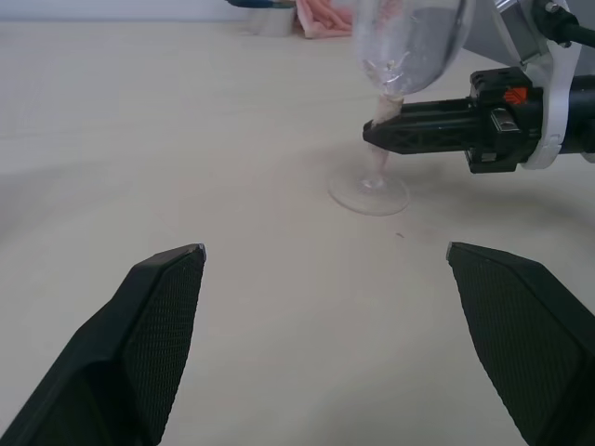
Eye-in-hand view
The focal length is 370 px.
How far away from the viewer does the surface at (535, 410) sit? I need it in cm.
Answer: Somewhere near 6.7 cm.
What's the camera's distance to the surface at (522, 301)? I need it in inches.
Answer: About 2.8 in from the camera.
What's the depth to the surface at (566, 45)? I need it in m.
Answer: 0.196 m.
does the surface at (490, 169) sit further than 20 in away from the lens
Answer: no
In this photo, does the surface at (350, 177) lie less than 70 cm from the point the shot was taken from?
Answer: yes
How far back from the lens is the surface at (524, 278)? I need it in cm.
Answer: The surface at (524, 278) sits about 7.3 cm away.
